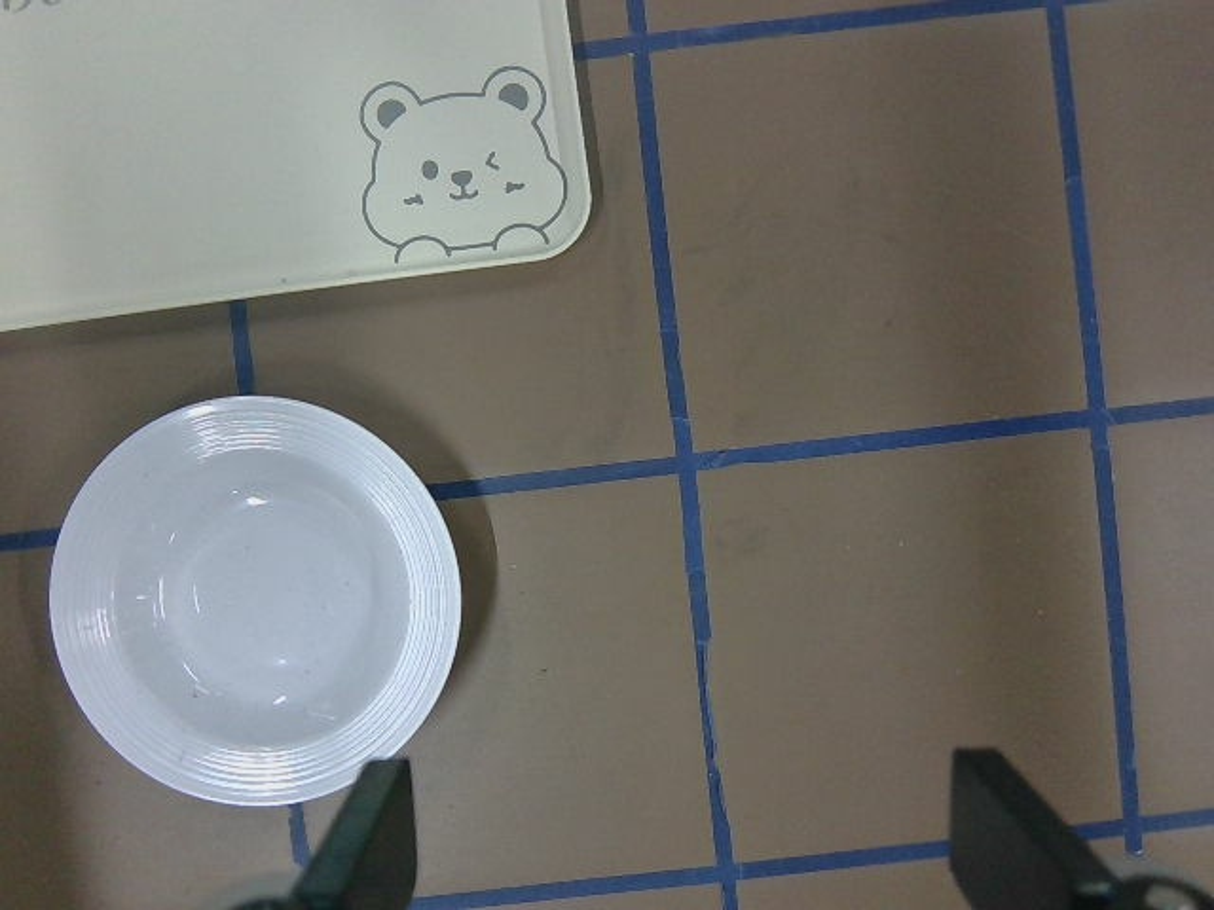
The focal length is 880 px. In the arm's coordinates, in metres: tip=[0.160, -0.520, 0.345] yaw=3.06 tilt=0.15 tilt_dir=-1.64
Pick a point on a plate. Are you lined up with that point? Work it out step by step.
Plate: pixel (255, 573)
Spot straight below the gripper: (637, 580)
Offset right in the image ≈ -0.217 m
Offset up in the image ≈ 0.010 m
Image right, in the arm's axes = (cos(yaw), sin(yaw)) = (cos(3.06), sin(3.06)) = (-0.997, 0.082)
Image up, in the arm's axes = (-sin(yaw), cos(yaw)) = (-0.082, -0.997)
Move = offset right × image right + offset up × image up = -0.217 × (-0.997, 0.082) + 0.010 × (-0.082, -0.997) = (0.216, -0.028) m
New position = tip + move = (0.160, -0.520) + (0.216, -0.028) = (0.376, -0.548) m
Length of the move = √(0.216² + (-0.028)²) = 0.218 m
Lined up (within 0.02 m)? 0.218 ≥ 0.02, so no
